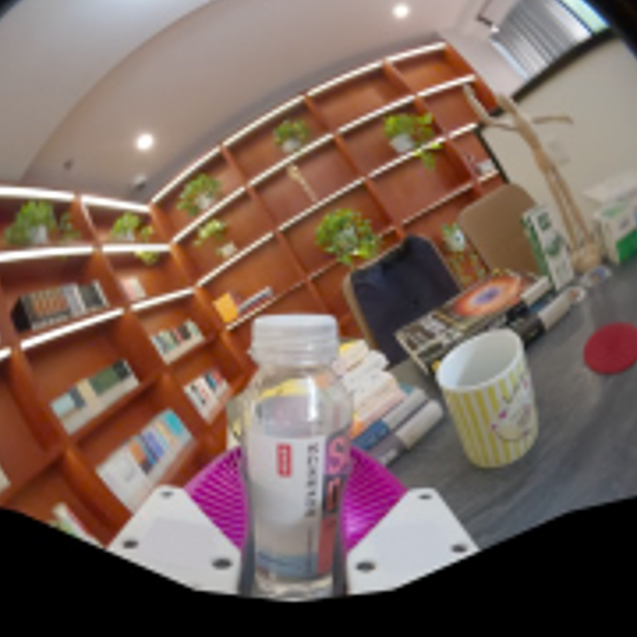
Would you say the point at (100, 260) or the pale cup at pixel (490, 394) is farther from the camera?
Farther: the point at (100, 260)
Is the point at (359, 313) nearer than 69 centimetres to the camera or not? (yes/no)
No
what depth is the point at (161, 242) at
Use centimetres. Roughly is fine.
I'd estimate 228 centimetres.
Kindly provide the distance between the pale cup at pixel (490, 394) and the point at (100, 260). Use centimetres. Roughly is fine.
I'd say 198 centimetres.
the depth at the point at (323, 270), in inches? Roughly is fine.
The point at (323, 270) sits about 92 inches away.
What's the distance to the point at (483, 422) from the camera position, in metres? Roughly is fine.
It's about 0.20 metres away.
